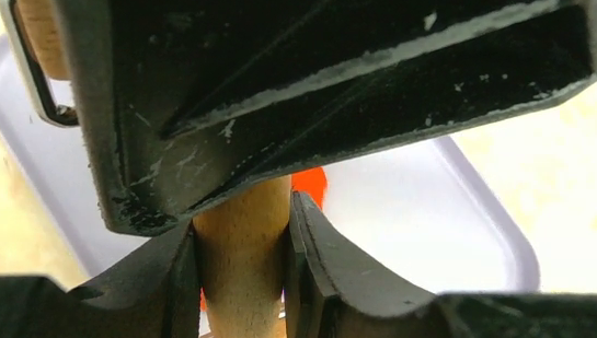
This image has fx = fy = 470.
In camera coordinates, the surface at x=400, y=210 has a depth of 297 mm.
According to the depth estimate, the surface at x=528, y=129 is 327 mm from the camera.
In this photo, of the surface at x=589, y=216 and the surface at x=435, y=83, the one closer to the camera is the surface at x=435, y=83.
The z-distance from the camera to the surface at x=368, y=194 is 294 mm.
